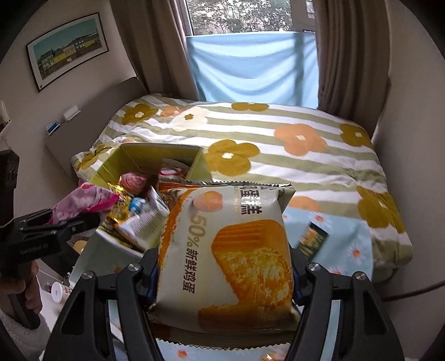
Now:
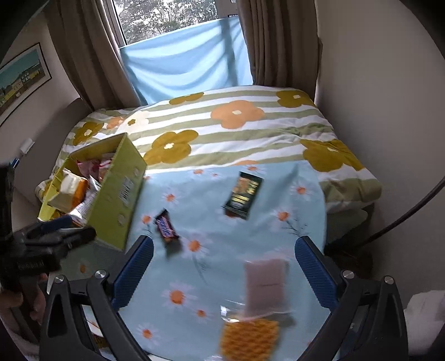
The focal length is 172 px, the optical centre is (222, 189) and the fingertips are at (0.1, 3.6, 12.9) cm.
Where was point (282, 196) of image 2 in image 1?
[340, 255]
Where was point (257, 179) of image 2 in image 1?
[323, 233]
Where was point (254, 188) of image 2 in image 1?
[319, 243]
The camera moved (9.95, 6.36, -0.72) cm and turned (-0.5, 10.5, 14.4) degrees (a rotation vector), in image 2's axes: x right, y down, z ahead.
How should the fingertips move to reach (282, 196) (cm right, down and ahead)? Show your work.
Same point in image 1: (340, 255)
Lens distortion: too large to triangulate
Depth ≈ 32.8 cm
Right of the camera ≈ 12.0 cm
Down from the camera ≈ 1.3 cm
From the fingertips = (right, down, depth) - fingertips = (12.0, 1.3, 32.8) - (0.1, 3.6, 12.9) = (11.9, -2.3, 19.9) cm
Between the fingers? no
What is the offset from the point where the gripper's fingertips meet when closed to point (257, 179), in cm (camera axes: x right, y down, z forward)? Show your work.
Same point in image 1: (323, 233)
Lens distortion: too large to triangulate
Depth ≈ 35.2 cm
Right of the camera ≈ 7.4 cm
Down from the camera ≈ -2.1 cm
From the fingertips = (right, down, depth) - fingertips = (7.4, -2.1, 35.2) - (0.1, 3.6, 12.9) = (7.3, -5.7, 22.3) cm
Between the fingers? no
